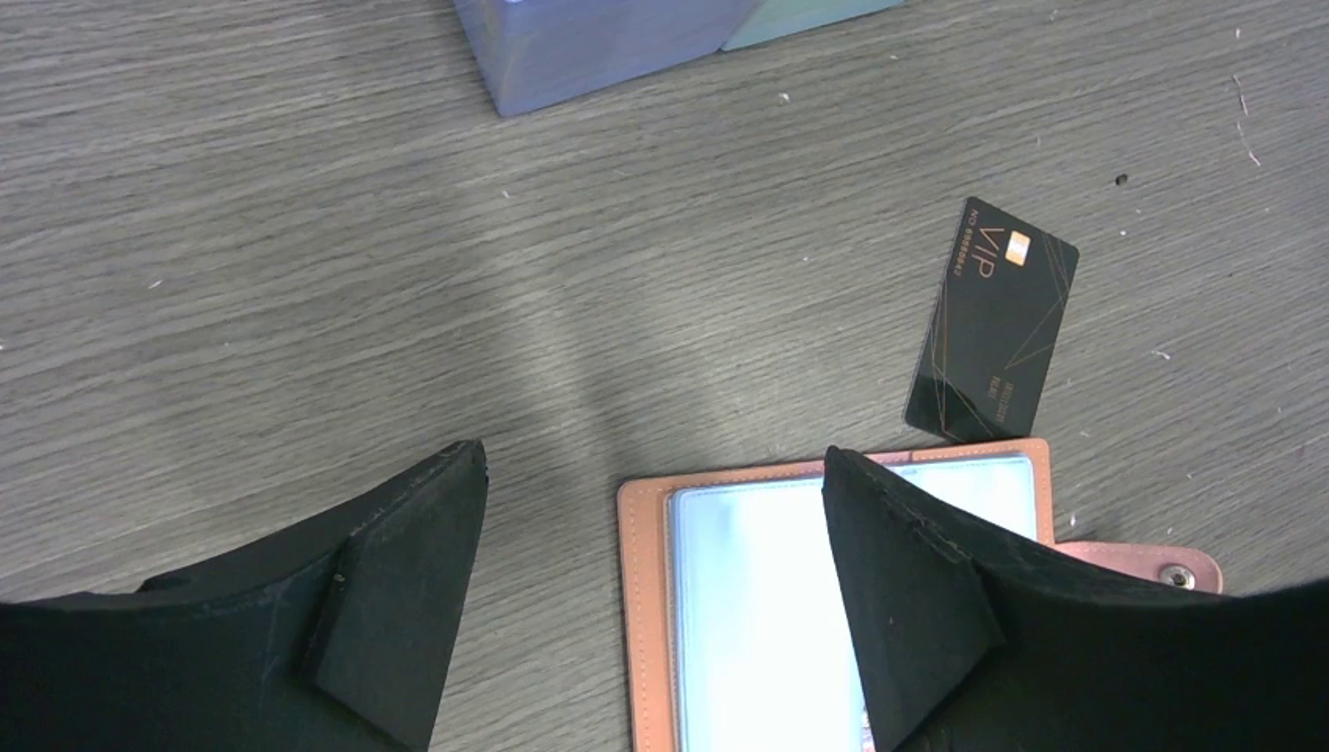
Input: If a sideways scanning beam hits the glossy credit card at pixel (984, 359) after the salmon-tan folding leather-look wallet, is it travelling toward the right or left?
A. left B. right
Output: B
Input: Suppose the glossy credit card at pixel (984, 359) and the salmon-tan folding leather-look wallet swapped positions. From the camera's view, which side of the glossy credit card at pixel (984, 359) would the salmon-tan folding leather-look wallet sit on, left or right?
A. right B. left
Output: A
